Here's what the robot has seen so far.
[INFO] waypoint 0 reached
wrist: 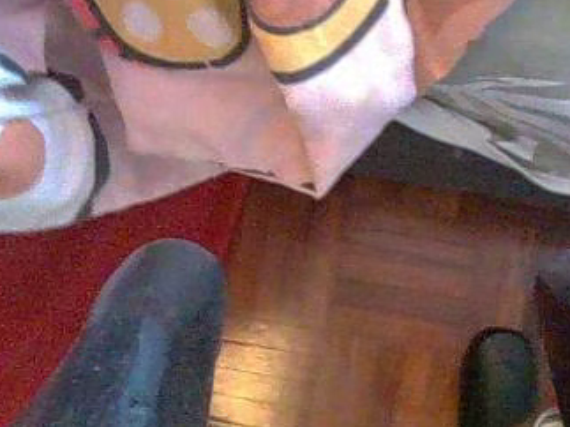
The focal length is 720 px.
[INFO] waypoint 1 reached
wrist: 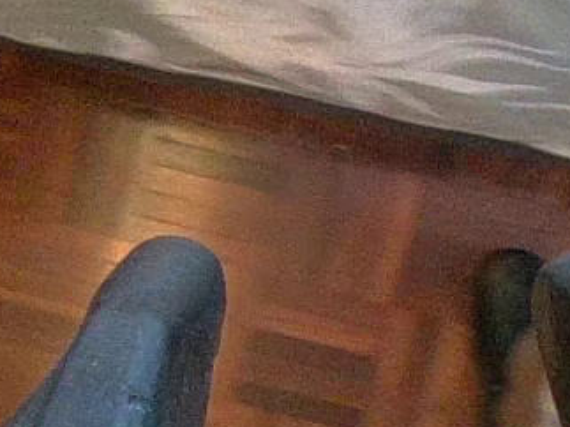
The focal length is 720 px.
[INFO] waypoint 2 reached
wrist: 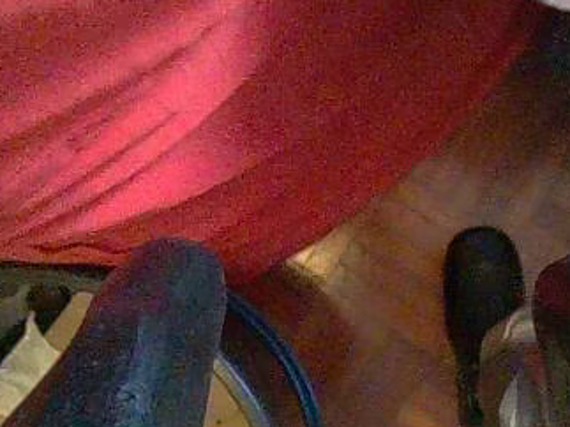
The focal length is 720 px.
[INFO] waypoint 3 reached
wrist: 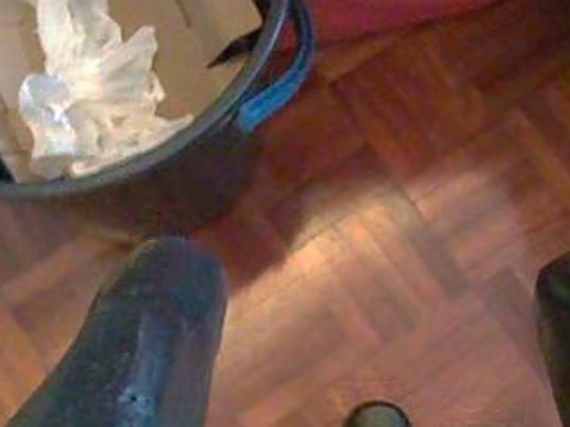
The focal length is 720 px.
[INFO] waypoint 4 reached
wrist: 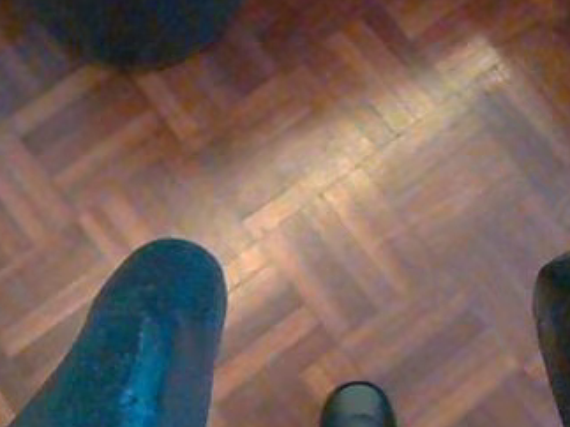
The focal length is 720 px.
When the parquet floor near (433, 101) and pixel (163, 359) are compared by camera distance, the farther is the parquet floor near (433, 101).
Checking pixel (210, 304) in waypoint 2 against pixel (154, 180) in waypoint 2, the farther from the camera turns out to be pixel (154, 180) in waypoint 2.
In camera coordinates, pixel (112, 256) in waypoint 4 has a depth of 68 centimeters.
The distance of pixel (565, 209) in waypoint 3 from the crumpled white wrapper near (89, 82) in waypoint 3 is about 44 centimeters.
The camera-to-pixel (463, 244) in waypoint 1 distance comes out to 66 centimeters.
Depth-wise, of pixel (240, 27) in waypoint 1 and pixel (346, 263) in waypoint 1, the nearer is pixel (240, 27) in waypoint 1.
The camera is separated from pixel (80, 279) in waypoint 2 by 41 centimeters.
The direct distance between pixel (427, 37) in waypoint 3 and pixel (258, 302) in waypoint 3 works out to 31 centimeters.
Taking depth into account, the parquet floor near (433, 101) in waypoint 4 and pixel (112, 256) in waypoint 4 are 34 centimeters apart.
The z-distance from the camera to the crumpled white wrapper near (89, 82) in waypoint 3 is 56 centimeters.
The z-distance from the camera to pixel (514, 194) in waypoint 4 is 67 centimeters.
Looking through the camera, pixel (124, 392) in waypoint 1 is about 6 centimeters away.
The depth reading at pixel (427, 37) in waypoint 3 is 71 centimeters.
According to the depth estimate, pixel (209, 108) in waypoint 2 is 29 centimeters from the camera.
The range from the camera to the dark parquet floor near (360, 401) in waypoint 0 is 66 centimeters.
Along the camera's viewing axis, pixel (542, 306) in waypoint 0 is 10 centimeters out.
